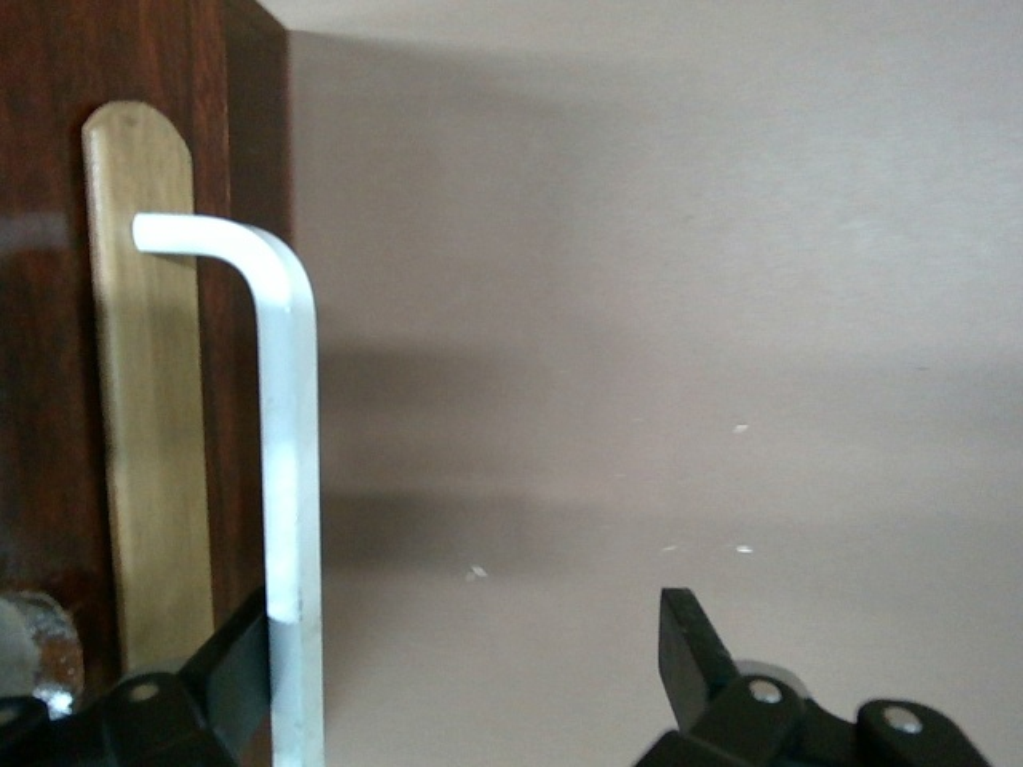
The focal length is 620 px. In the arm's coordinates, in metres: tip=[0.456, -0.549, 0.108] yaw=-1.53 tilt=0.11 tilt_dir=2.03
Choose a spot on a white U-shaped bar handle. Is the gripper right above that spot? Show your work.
White U-shaped bar handle: at (267, 264)
Going straight down, the gripper lands at: (519, 492)
Gap right in the picture ≈ -0.033 m
Gap up in the picture ≈ 0.092 m
Picture right, in the arm's axes = (cos(yaw), sin(yaw)) = (cos(-1.53), sin(-1.53)) = (0.041, -0.999)
Picture up, in the arm's axes = (-sin(yaw), cos(yaw)) = (0.999, 0.041)
Move = gap right × picture right + gap up × picture up = -0.033 × (0.041, -0.999) + 0.092 × (0.999, 0.041) = (0.091, 0.037) m
New position = tip + move = (0.456, -0.549) + (0.091, 0.037) = (0.547, -0.512) m
Length of the move = √(0.091² + 0.037²) = 0.098 m
Lined up (within 0.02 m)? 0.098 ≥ 0.02, so no
